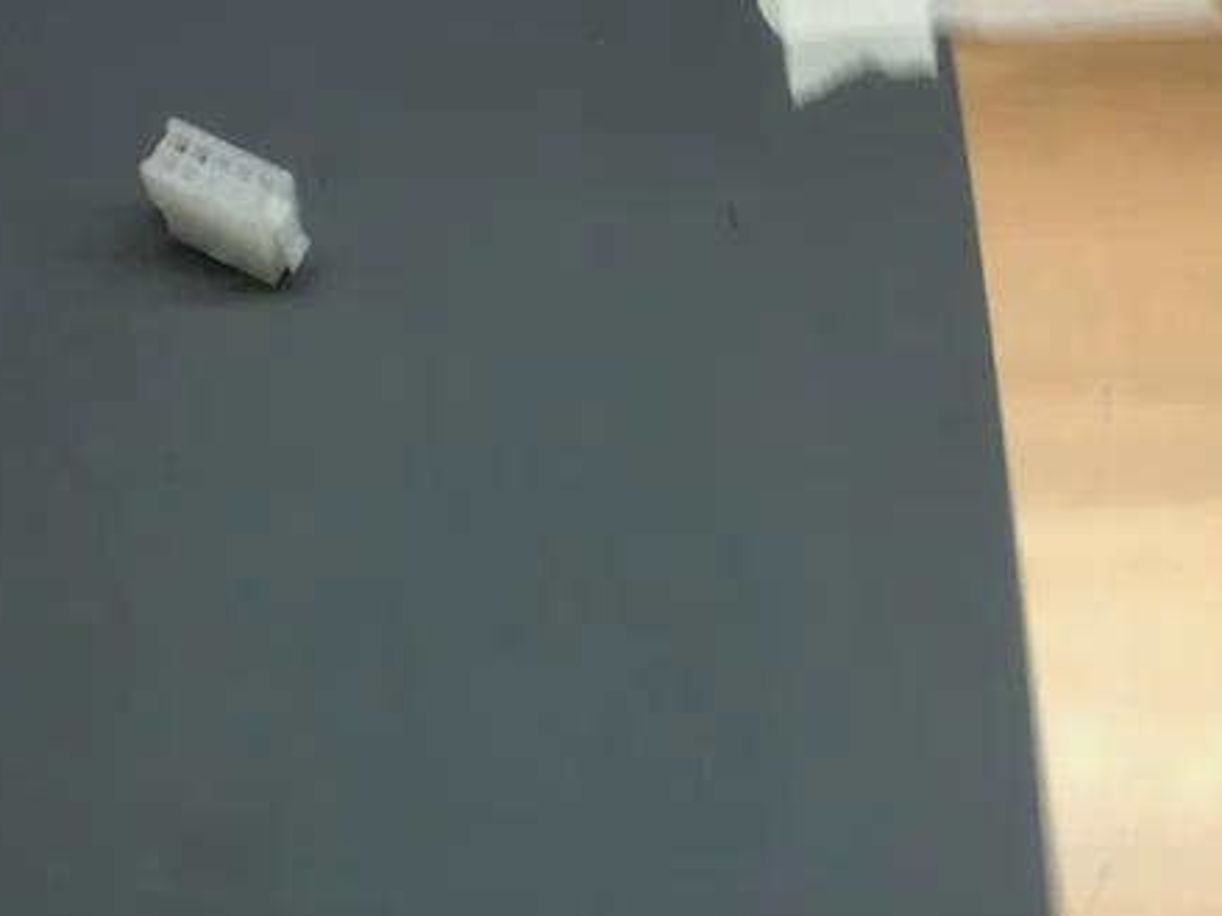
So how far away from us is the tiny white terminal at (226, 207) in this picture? Roughly 305 mm.
What is the maximum extent of the tiny white terminal at (226, 207)? 32 mm, roughly.
